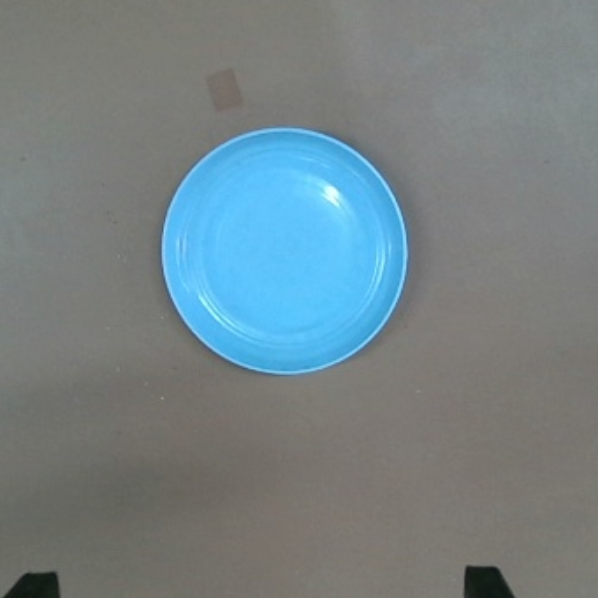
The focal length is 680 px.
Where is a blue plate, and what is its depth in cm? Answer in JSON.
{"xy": [282, 227], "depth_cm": 56.1}
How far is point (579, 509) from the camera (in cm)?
60.7
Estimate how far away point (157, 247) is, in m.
0.571
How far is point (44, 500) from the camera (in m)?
0.611
